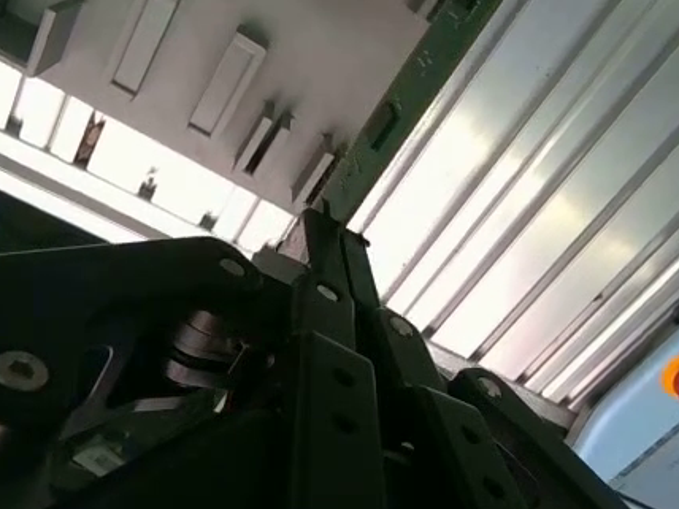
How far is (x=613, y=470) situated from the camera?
0.44 m

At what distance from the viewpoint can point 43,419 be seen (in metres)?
0.07

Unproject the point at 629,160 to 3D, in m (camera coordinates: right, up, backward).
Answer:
(0.160, 0.051, -0.365)

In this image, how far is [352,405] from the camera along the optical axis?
0.294ft

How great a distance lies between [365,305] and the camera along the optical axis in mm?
138

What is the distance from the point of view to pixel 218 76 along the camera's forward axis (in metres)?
0.31

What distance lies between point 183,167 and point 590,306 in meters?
0.27

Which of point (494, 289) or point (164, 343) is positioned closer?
point (164, 343)

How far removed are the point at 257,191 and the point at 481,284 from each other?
0.15 metres

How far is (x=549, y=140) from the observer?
35.7 centimetres

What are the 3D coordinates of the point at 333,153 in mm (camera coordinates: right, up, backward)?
(-3, 52, -330)

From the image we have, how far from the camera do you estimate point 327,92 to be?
0.33 metres

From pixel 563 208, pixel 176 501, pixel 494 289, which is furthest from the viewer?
pixel 494 289

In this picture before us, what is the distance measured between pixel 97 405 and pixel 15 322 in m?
0.02

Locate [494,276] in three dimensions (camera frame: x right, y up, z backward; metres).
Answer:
(0.095, -0.014, -0.398)

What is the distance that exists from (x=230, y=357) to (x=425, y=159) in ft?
0.86

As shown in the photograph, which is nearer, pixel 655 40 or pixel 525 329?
pixel 655 40

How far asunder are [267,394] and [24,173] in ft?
1.03

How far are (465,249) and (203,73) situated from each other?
0.601 feet

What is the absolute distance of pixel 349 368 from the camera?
0.322 ft

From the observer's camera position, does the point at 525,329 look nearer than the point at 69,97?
No

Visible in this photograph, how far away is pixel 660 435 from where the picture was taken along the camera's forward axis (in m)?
0.42

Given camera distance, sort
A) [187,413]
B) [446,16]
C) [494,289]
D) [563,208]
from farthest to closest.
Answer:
1. [494,289]
2. [563,208]
3. [446,16]
4. [187,413]
